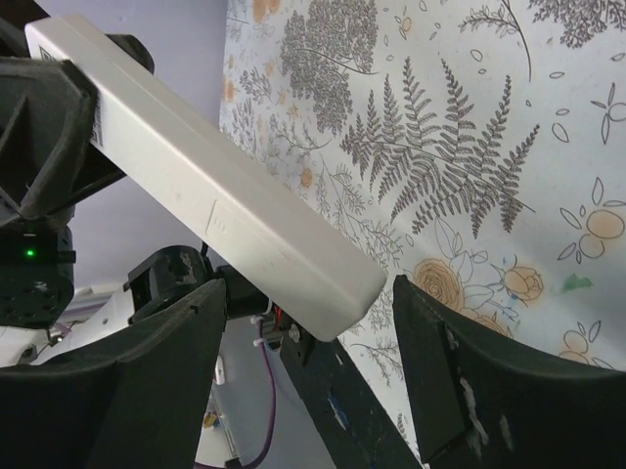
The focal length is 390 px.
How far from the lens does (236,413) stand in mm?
697

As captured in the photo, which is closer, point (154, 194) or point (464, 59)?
point (154, 194)

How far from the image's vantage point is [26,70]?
0.430ft

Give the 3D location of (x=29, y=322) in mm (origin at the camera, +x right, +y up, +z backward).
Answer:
(-223, -66, -299)

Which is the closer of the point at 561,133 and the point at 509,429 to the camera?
the point at 509,429

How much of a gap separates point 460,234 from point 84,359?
0.606ft

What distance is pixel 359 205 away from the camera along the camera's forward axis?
0.288 metres

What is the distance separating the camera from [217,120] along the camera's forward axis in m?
0.614

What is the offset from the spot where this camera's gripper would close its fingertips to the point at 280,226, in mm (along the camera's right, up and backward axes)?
(-9, 23, 29)

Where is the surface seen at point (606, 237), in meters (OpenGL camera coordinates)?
(0.113, 0.000, -0.146)

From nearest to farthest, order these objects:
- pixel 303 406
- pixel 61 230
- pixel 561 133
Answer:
pixel 561 133, pixel 61 230, pixel 303 406

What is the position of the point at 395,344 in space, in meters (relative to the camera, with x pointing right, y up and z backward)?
(0.057, -0.074, -0.267)

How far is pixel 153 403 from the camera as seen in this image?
0.270 ft

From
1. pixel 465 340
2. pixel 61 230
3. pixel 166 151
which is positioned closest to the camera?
pixel 465 340

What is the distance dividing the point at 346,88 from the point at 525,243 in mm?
176

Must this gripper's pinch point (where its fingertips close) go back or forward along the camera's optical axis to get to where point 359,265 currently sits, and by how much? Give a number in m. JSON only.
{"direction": "back", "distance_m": 0.027}

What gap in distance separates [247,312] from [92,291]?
0.422 metres

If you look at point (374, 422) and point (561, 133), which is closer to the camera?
point (561, 133)

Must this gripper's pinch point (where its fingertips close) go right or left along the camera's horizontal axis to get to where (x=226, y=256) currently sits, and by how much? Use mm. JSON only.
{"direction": "left", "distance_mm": 30}

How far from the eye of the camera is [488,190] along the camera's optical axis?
190 mm

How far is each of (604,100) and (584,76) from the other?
0.013 metres

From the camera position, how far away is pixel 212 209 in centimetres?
12.8

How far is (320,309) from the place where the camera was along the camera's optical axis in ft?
0.413

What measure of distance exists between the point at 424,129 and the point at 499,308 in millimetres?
107

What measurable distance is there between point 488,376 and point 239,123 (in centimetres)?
49.2

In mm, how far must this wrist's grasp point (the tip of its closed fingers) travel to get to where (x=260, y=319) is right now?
379

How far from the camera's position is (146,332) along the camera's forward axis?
0.091 meters
